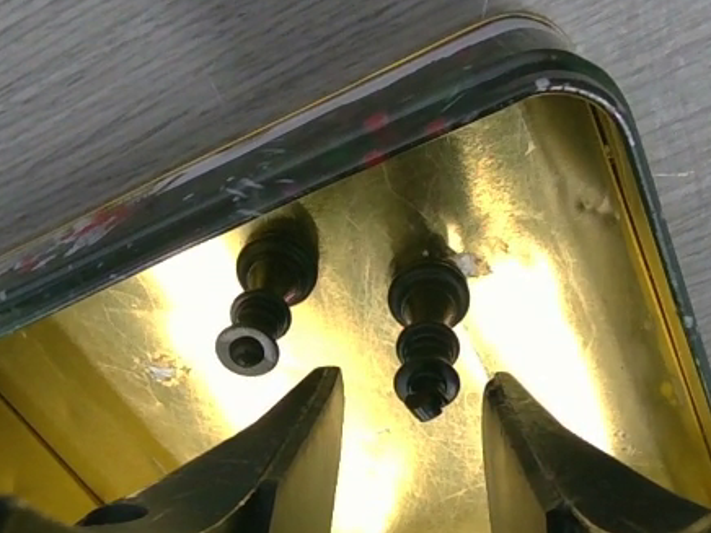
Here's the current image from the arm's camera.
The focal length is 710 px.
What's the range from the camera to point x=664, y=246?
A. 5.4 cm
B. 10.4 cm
B

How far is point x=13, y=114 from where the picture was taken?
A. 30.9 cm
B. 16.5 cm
B

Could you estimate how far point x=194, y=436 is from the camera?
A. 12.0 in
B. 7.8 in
B

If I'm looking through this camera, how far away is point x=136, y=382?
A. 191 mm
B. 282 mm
A

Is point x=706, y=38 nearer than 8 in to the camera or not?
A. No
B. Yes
B

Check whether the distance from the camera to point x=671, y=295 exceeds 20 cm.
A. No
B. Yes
A

